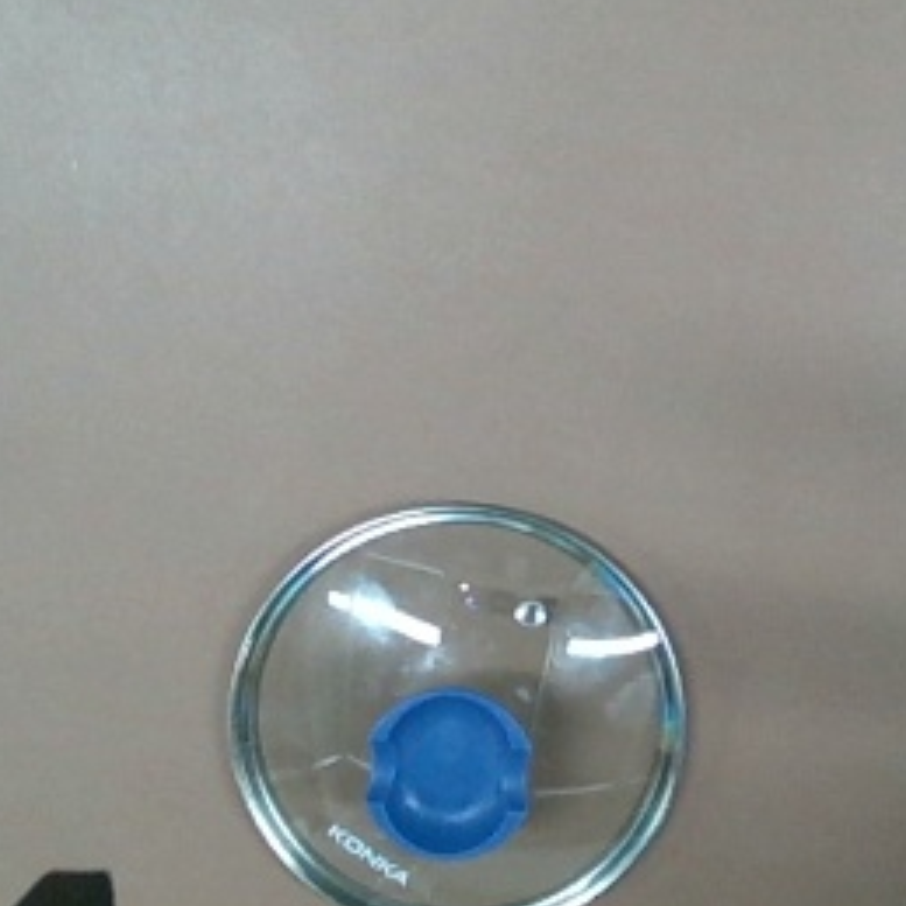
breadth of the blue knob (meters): 0.053
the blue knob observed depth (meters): 0.471
